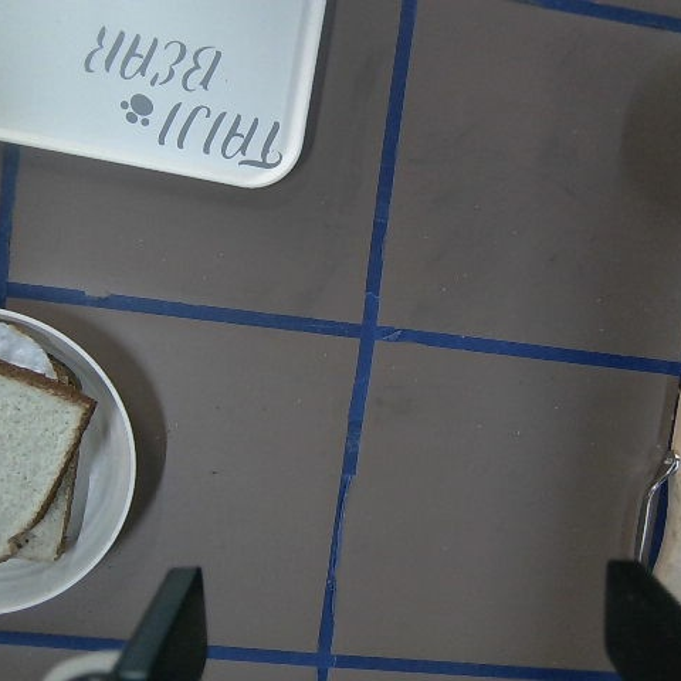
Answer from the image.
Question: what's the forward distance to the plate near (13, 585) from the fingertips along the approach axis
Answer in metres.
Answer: 0.263 m

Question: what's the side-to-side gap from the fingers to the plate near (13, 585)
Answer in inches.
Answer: 9.4 in left

